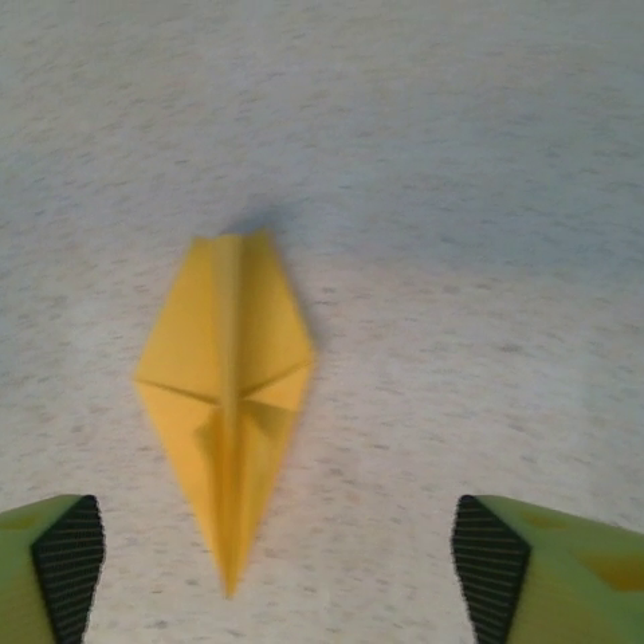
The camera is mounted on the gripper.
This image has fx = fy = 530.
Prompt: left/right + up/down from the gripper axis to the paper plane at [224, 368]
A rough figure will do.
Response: Left: 1 in; down: 3 in.

